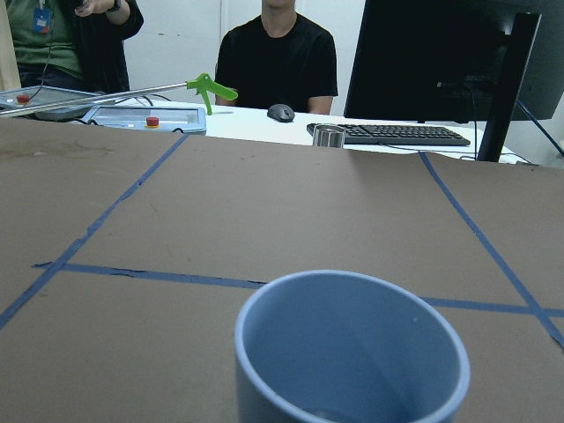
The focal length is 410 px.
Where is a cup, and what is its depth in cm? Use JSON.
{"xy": [337, 345], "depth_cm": 18.4}
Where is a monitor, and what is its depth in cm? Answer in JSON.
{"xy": [429, 57], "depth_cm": 73.0}
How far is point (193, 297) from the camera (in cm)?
31.5
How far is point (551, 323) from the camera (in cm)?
32.2
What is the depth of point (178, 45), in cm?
244.9
